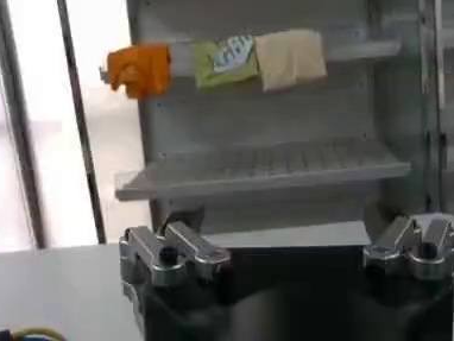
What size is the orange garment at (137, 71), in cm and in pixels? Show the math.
Real span ~ 18.2 cm
Edge pixels: (108, 71), (169, 71)
Span in the image = 169 - 108 = 61 px
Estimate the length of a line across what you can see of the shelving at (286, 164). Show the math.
Real span ~ 90.3 cm
Edge pixels: (119, 180), (393, 155)
Span in the image = sqrt((393 - 119)**2 + (180 - 155)**2) = 275 px
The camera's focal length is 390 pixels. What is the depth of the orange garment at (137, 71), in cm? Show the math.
Distance = focal length * real span / span in the image = 390 * 18.2 / 61 = 116.4 cm
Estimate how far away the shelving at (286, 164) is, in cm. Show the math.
Distance = focal length * real span / span in the image = 390 * 90.3 / 275 = 128.1 cm
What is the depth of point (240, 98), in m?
1.511
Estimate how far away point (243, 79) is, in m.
1.114
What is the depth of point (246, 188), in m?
1.157
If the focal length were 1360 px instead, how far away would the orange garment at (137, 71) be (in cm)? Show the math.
Distance = focal length * real span / span in the image = 1360 * 18.2 / 61 = 405.8 cm
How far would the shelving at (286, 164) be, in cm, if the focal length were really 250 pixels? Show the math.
Distance = focal length * real span / span in the image = 250 * 90.3 / 275 = 82.1 cm
